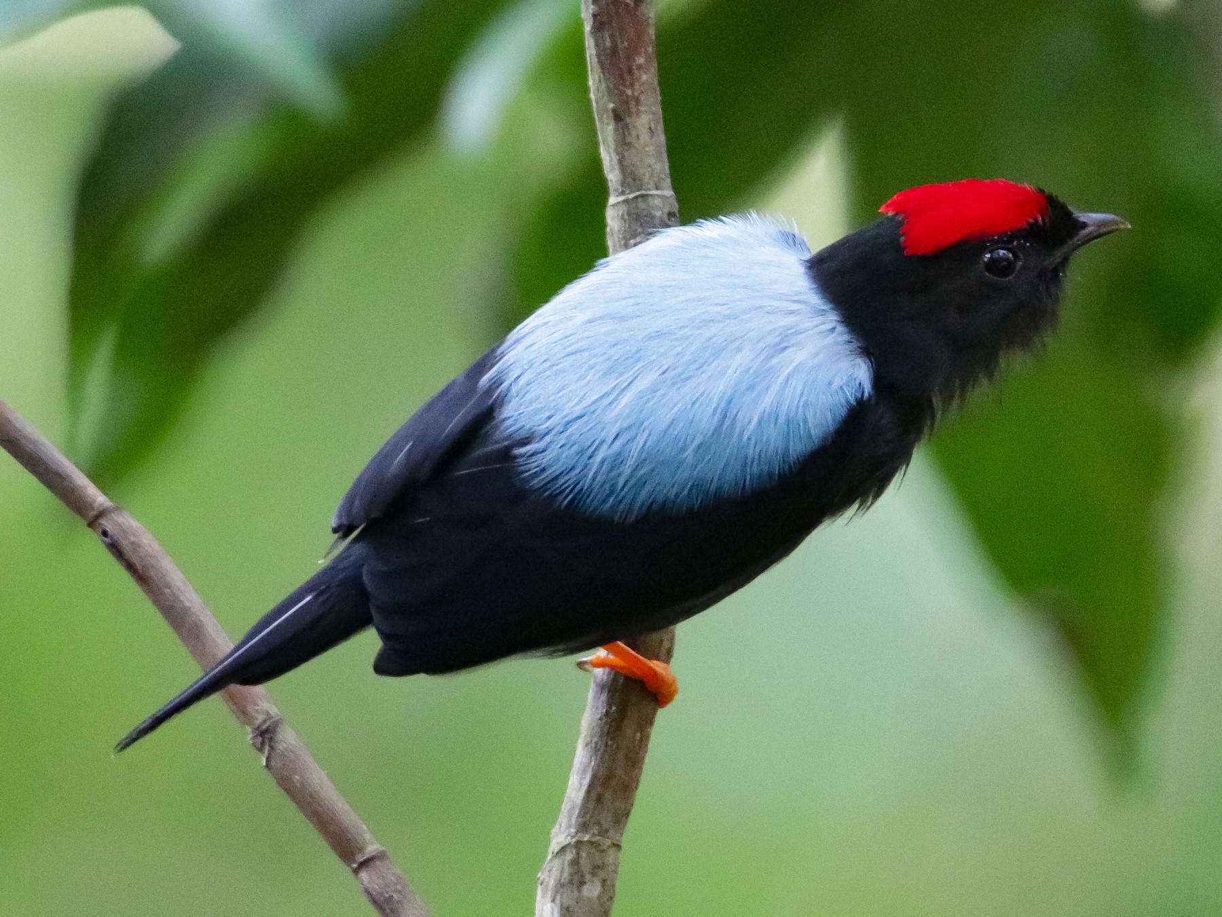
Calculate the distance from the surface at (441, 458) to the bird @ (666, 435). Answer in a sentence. The segment joining the surface at (441, 458) and the bird @ (666, 435) has a length of 2.6 centimeters.
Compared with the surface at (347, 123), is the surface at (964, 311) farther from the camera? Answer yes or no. No
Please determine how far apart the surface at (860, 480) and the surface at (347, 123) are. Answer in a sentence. The surface at (860, 480) and the surface at (347, 123) are 10.7 centimeters apart.
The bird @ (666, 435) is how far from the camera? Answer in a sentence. The depth of the bird @ (666, 435) is 21.3 centimeters.
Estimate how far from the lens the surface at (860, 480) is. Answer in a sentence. The distance from the camera to the surface at (860, 480) is 21.7 centimeters.
